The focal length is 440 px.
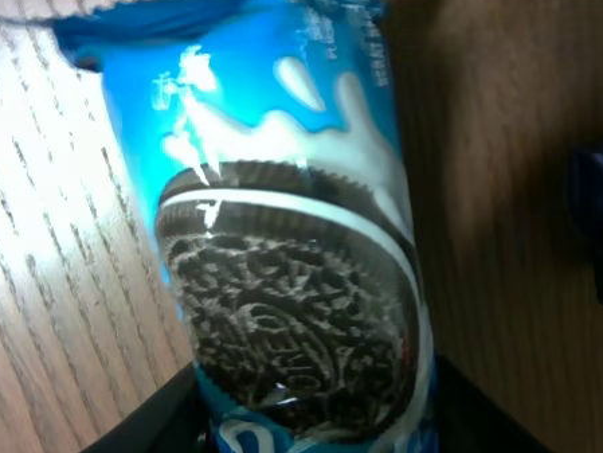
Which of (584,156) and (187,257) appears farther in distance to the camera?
(584,156)

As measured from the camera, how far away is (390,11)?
0.09 meters

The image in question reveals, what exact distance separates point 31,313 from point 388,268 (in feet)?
0.30

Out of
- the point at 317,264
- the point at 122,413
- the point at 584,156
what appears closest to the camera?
the point at 317,264

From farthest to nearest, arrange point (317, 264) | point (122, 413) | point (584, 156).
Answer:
point (122, 413), point (584, 156), point (317, 264)

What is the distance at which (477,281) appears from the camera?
105 millimetres

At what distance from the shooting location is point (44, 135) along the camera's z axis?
0.10 m

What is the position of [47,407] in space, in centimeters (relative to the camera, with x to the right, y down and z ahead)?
(-6.7, 4.8, 11.7)

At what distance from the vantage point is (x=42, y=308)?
0.354 feet

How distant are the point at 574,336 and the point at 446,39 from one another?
0.08m

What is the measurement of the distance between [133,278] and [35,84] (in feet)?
0.15

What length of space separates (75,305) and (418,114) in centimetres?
9.2

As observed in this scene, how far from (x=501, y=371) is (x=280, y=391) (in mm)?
74

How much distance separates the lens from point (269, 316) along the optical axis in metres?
0.06

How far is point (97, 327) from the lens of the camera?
0.359 ft

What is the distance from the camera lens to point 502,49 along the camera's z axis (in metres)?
0.09

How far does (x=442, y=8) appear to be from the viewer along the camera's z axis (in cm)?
8.7

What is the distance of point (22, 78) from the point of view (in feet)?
0.30

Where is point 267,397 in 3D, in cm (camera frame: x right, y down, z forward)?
(-0.5, 2.6, 6.7)

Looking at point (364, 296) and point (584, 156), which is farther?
point (584, 156)

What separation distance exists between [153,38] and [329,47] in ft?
0.07

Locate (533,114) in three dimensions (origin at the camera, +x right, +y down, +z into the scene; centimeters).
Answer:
(5.1, -2.4, 9.3)

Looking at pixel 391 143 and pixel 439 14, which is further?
pixel 439 14
